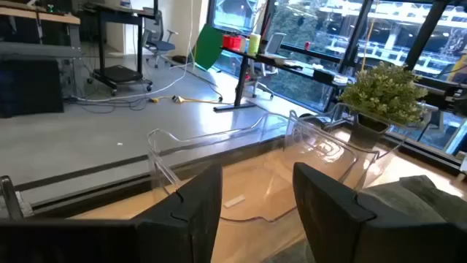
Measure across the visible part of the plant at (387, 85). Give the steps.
Actual size ≈ 12.1 cm
Opposite edges: (378, 115), (393, 66)
Size in the image = sqrt((393 - 378)^2 + (115 - 66)^2) = 51 px
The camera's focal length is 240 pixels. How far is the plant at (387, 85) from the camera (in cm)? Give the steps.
Depth = focal length * actual size / size in the image = 240 * 12.1 / 51 = 56.9 cm
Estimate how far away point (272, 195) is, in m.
0.39
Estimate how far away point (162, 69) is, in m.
4.25
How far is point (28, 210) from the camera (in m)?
0.26
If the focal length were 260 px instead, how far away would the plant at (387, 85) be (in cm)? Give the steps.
Depth = focal length * actual size / size in the image = 260 * 12.1 / 51 = 61.7 cm
